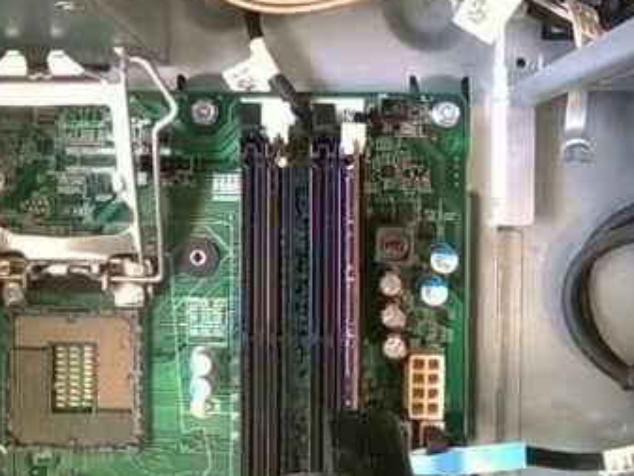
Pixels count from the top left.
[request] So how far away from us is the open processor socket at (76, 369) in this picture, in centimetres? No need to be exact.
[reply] 23 centimetres.
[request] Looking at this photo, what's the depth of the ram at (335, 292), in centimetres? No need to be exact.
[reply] 22 centimetres.
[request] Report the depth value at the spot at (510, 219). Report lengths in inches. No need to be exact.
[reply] 9 inches.
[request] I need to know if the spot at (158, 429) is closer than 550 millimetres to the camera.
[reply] Yes.
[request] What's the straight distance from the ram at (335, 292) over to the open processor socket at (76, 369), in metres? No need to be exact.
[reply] 0.08 metres.
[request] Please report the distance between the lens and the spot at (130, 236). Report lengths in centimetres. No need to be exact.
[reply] 22 centimetres.
